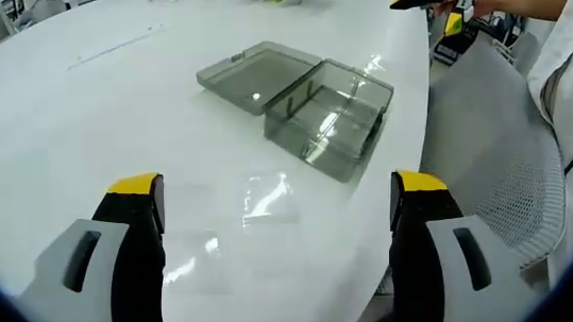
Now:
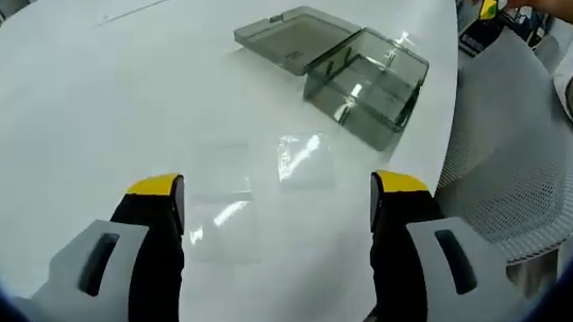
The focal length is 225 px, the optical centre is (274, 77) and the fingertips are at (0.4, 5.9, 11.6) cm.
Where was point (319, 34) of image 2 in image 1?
[281, 69]
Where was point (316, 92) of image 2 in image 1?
[277, 130]
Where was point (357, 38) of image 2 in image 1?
[319, 71]
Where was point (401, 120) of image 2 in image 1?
[365, 149]
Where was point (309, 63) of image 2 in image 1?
[267, 102]
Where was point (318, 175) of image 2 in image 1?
[281, 212]
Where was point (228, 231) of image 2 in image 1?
[198, 268]
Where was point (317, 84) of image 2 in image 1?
[275, 123]
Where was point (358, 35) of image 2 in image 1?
[319, 67]
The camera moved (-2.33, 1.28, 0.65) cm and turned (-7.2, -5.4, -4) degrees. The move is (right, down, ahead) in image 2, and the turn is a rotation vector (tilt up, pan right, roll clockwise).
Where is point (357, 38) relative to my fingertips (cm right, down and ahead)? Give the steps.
Same point in image 1: (319, 71)
Lens distortion: too large to triangulate
Estimated depth ≈ 30.7 cm
Right of the camera ≈ 12.0 cm
Down from the camera ≈ -5.6 cm
From the fingertips = (right, down, depth) - fingertips = (12.0, -5.6, 30.7) - (0.4, 5.9, 11.6) = (11.6, -11.5, 19.1) cm
Would the fingertips close on that exact spot? no
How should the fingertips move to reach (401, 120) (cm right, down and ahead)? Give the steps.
Same point in image 1: (365, 149)
Lens distortion: too large to triangulate
Estimated depth ≈ 20.9 cm
Right of the camera ≈ 13.5 cm
Down from the camera ≈ 4.6 cm
From the fingertips = (right, down, depth) - fingertips = (13.5, 4.6, 20.9) - (0.4, 5.9, 11.6) = (13.1, -1.3, 9.3) cm
Would the fingertips close on that exact spot? no
